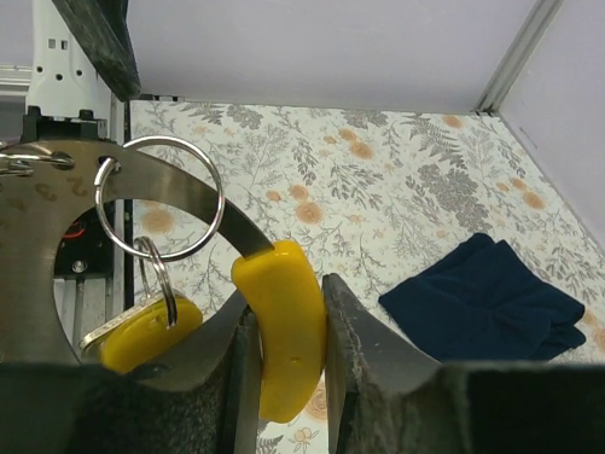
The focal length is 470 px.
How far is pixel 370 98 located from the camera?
92.0 centimetres

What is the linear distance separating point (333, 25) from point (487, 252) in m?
0.445

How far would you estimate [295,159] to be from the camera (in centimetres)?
72.0

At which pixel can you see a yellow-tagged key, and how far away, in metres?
(143, 332), 0.098 metres

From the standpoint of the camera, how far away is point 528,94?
909mm

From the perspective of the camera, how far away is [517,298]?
1.920ft

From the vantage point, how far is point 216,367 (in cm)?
7.8

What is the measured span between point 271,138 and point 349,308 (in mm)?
652

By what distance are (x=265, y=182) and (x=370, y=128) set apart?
24.9 centimetres

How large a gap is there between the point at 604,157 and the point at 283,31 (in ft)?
1.842

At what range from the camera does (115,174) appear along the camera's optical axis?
97mm

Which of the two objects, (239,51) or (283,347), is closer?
(283,347)

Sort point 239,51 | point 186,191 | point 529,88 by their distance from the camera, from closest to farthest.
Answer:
1. point 186,191
2. point 239,51
3. point 529,88

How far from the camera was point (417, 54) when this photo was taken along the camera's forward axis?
869 millimetres

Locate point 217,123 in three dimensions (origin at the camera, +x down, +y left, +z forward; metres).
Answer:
(-0.161, 0.132, 0.735)

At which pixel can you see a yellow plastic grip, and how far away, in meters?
[284,338], 0.114 meters

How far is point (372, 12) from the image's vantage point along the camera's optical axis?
2.572 ft

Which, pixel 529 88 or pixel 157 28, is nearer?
pixel 157 28

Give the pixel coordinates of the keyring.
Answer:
(21, 254)

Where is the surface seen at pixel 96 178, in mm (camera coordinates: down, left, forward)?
(-10, 42, 95)
